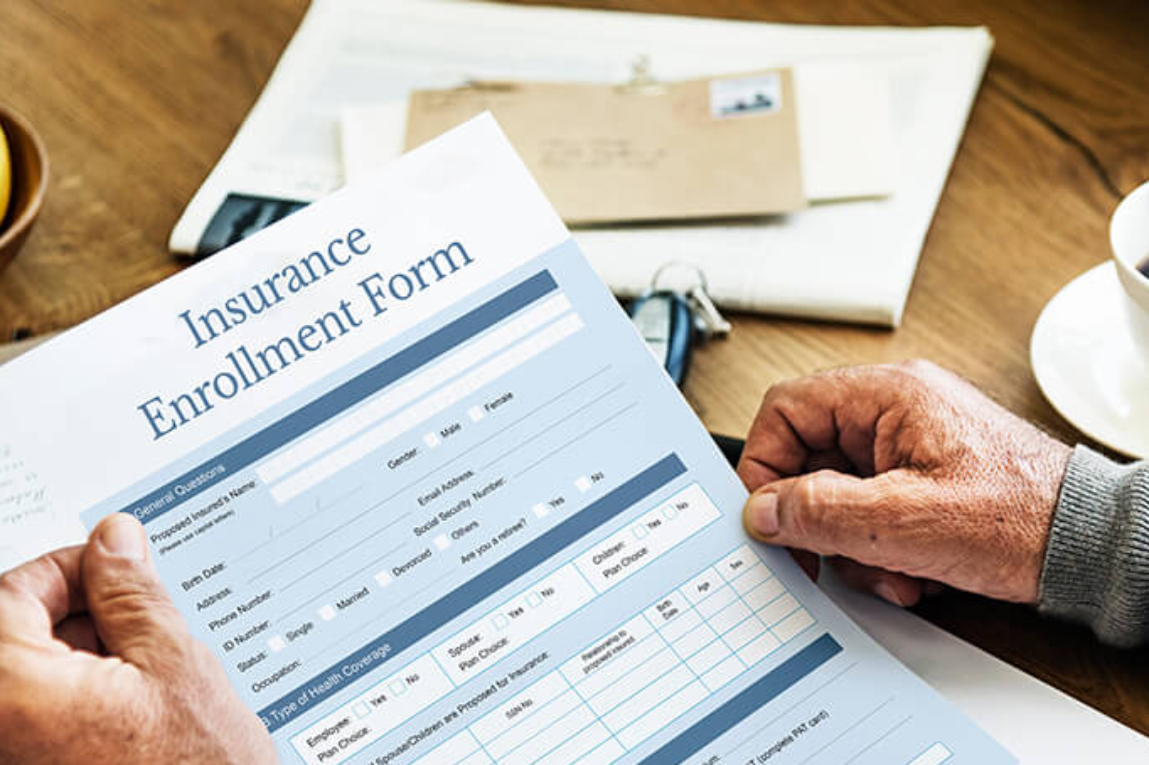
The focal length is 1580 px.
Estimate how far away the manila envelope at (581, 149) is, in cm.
113.2
